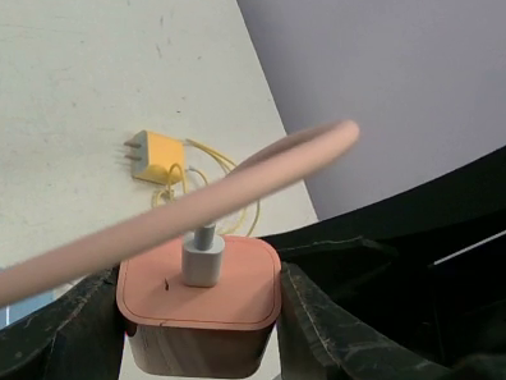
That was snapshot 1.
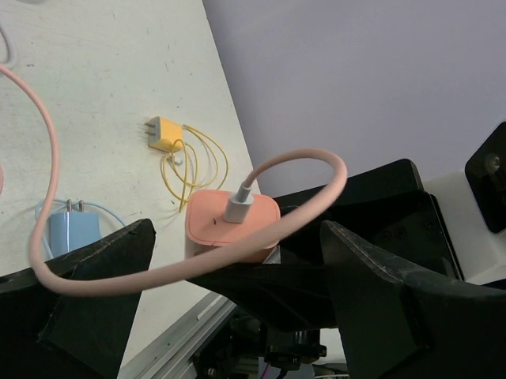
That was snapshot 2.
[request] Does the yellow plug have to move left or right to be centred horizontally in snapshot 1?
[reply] Right.
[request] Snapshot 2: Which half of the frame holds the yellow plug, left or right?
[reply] Left.
